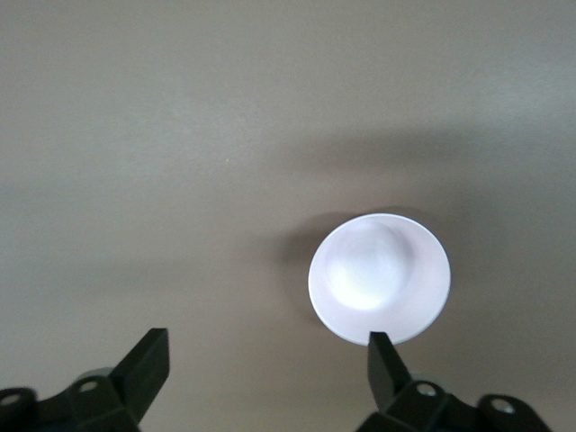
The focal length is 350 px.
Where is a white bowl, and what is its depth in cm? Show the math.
Location: (379, 276)
Endpoints: (309, 279), (449, 279)
Size in the image = 449 − 309 = 140 px
Actual size ≈ 12.0 cm
Depth = focal length × actual size ÷ size in the image = 350 × 12.0 ÷ 140 = 30.0 cm
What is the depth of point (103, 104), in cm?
31.2
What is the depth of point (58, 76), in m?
0.31
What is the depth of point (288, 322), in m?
0.34
